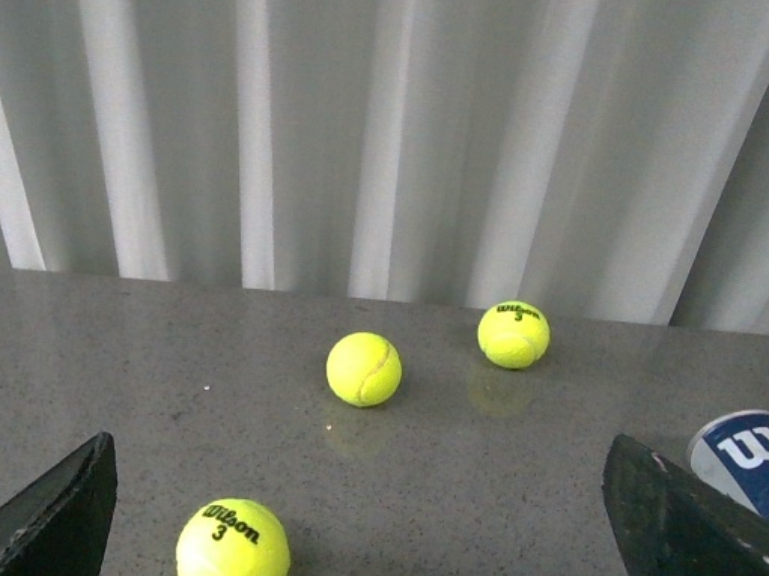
- What's the left-right separation from the fingertips to the can (centimetres)? Leave out the unit. Use signs: + is right.
= 26.6
- What is the forward (approach-axis) distance from the jaw tips to the can (centimetres)? Leave out the unit.
= 20.8
